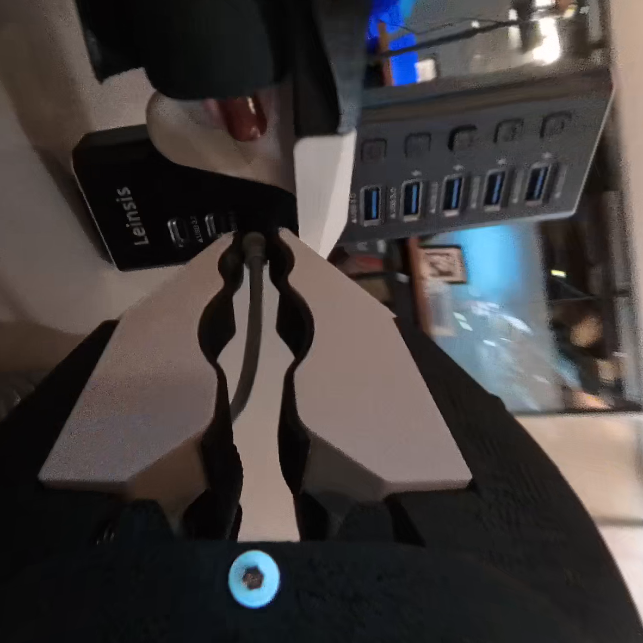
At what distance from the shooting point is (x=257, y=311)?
0.473 feet

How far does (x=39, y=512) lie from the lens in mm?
59

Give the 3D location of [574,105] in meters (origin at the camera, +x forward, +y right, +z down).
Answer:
(0.134, 0.071, -0.064)

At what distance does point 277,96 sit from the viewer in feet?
0.345

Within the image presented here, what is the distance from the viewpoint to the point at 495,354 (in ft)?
13.262

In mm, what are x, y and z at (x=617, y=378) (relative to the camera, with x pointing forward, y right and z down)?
(3953, 2263, 392)

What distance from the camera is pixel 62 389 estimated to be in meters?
0.075

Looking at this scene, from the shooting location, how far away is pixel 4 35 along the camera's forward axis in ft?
0.368

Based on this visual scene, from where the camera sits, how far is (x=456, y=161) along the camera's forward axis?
0.142 meters

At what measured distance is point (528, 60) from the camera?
142.5 cm

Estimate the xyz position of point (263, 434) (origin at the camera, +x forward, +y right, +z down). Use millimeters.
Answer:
(308, -45, 74)

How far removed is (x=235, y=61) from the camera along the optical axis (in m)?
0.088
